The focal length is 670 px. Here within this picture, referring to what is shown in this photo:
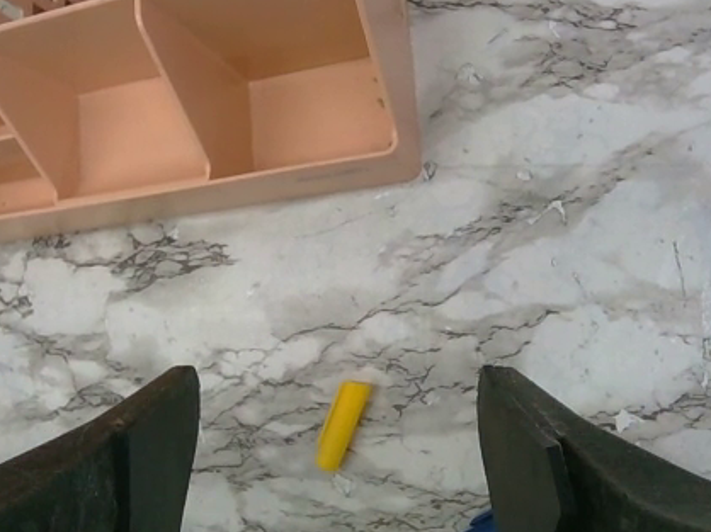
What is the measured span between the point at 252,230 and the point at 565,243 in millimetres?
144

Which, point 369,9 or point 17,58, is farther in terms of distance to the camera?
point 17,58

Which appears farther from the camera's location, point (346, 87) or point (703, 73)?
point (346, 87)

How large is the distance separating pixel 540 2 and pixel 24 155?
245 millimetres

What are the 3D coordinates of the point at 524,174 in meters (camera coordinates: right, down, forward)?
(0.072, -0.039, 0.285)

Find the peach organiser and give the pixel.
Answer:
(162,107)

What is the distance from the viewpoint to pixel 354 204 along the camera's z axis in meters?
0.308

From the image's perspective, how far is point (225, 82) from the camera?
307 mm

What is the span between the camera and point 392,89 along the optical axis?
0.844ft

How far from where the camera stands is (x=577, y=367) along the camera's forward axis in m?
0.269

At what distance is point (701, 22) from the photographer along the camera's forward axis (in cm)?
27.0

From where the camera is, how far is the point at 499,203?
0.942 feet

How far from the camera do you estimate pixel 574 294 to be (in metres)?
0.273

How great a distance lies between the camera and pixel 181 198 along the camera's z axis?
11.88 inches

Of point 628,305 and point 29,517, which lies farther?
point 628,305

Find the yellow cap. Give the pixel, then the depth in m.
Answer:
(344, 425), 0.287 m

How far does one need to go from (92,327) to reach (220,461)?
0.324 feet

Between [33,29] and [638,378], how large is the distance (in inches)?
10.90

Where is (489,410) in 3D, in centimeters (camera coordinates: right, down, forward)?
(2.7, 2.9, 13.4)
